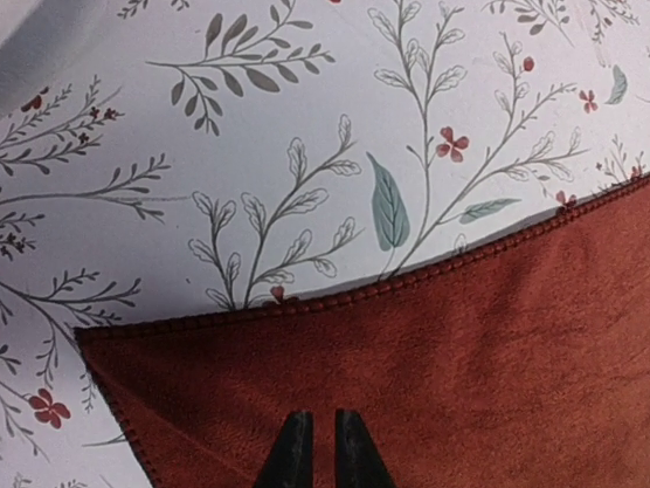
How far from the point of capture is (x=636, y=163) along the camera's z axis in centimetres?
16.0

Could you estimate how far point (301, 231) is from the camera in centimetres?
13.8

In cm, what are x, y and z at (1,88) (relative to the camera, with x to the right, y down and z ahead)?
(-8.3, -3.9, 7.3)

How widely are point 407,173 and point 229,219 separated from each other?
2.58 inches

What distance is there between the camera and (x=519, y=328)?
5.96 inches

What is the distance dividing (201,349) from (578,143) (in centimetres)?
18.1

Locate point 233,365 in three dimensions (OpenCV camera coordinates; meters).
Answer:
(-0.033, 0.044, 0.137)

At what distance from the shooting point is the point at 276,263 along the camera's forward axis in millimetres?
137

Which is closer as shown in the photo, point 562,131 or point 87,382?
point 87,382

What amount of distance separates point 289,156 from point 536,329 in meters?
0.125

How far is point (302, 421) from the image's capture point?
8.6cm

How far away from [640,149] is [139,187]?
235mm

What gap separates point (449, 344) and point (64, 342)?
5.85 inches

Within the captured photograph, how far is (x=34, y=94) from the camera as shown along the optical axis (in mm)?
92

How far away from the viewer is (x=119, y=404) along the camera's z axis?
0.132m

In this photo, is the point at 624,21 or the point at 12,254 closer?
the point at 12,254

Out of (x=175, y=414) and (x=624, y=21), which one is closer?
(x=175, y=414)

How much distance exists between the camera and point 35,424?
0.127 m

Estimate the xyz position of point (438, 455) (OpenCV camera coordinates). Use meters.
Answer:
(0.049, 0.091, 0.150)

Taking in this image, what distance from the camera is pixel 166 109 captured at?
0.128 meters

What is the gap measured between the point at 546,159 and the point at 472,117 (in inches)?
1.57
